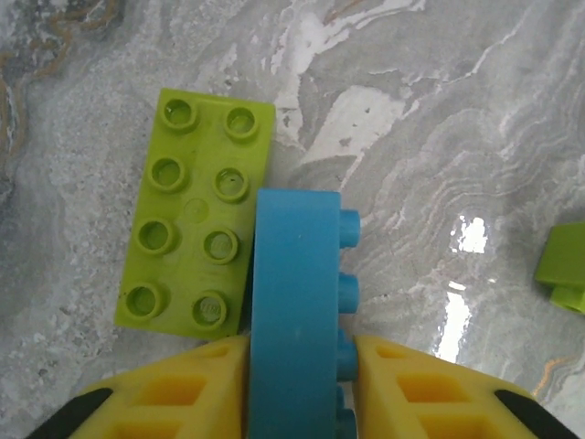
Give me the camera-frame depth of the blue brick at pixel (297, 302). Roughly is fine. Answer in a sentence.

The distance from the camera to the blue brick at pixel (297, 302) comes out to 0.08 m.

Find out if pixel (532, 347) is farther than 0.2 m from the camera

no

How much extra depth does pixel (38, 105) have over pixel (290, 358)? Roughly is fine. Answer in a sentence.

Relative to the camera, pixel (38, 105) is deeper than pixel (290, 358) by 0.04 m.

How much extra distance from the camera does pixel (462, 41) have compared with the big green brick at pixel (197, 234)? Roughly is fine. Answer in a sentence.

The difference in camera distance, pixel (462, 41) minus the big green brick at pixel (197, 234), is 0.03 m.

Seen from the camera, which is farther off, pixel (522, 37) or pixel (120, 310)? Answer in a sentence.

Comparing how far pixel (522, 37) and pixel (120, 310) are from the camera, the farther is pixel (522, 37).

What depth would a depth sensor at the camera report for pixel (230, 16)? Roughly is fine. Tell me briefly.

The distance between the lens and pixel (230, 16) is 0.12 m.

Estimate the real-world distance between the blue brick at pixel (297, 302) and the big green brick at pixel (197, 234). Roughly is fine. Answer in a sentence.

A straight line from the blue brick at pixel (297, 302) to the big green brick at pixel (197, 234) would be 0.03 m long.

